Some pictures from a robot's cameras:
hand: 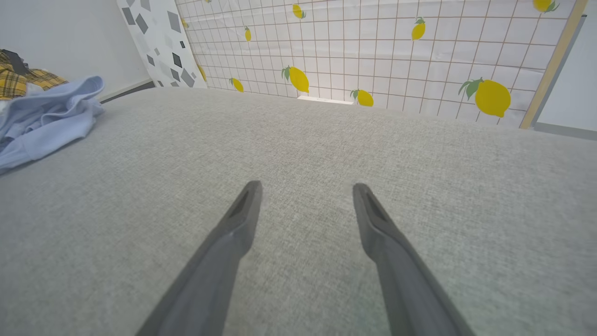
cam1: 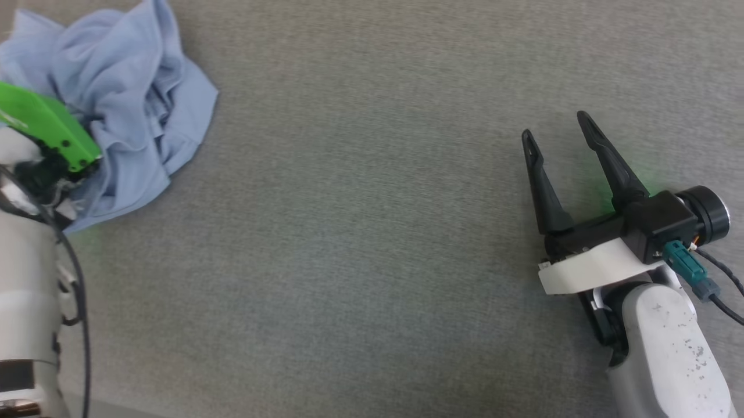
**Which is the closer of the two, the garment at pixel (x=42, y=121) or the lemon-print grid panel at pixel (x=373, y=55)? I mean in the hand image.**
the garment

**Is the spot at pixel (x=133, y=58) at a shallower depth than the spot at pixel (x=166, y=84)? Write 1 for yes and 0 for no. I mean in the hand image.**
0

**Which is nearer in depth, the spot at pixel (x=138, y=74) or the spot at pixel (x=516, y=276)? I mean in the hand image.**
the spot at pixel (x=516, y=276)

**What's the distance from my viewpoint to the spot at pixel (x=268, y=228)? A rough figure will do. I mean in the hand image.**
131 millimeters

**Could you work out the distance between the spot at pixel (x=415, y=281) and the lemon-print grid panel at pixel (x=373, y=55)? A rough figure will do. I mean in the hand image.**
732 millimeters

